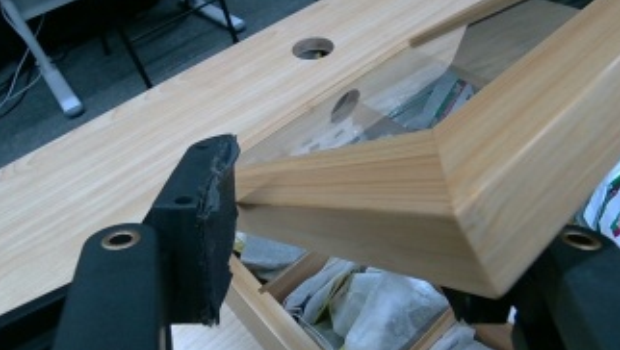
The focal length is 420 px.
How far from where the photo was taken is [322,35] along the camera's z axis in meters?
0.52

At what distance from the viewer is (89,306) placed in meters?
0.06

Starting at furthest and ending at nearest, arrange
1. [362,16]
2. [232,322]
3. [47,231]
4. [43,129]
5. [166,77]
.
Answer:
[166,77], [43,129], [362,16], [47,231], [232,322]

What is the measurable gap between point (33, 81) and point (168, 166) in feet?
5.85

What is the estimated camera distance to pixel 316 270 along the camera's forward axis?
8.72 inches

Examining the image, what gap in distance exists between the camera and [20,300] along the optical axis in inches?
11.69

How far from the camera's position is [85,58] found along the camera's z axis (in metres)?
1.88

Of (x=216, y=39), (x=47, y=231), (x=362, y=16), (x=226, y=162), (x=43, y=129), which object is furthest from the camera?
(x=216, y=39)

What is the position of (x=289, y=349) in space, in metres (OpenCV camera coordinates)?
(-0.009, 0.078, 0.185)

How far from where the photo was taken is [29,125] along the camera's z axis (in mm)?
1566

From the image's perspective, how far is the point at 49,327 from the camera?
0.07m

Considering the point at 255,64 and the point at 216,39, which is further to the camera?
the point at 216,39

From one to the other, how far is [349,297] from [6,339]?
0.16m

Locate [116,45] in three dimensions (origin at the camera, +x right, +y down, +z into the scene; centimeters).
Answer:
(-91.5, -61.5, 194.2)

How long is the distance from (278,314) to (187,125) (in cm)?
27.4

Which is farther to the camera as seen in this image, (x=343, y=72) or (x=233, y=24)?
(x=233, y=24)

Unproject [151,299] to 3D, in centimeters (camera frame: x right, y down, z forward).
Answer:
(-2.3, 1.8, 6.0)

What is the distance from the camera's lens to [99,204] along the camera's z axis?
0.36 metres

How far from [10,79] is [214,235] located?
7.017 feet

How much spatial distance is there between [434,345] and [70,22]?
2.22 m

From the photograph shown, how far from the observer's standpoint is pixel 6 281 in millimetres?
310

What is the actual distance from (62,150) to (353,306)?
13.81 inches

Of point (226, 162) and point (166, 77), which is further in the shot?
point (166, 77)
